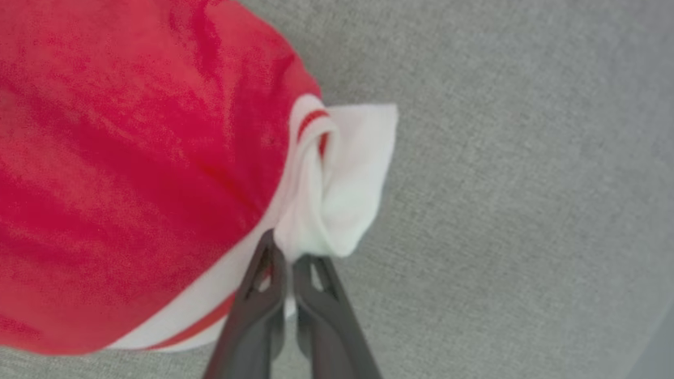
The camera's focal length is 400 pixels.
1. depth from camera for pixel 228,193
14.2 centimetres
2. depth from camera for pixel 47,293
12.8 centimetres
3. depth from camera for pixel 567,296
20.6 centimetres
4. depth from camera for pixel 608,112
19.6 centimetres
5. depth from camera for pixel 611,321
22.1 centimetres
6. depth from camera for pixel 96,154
12.8 centimetres
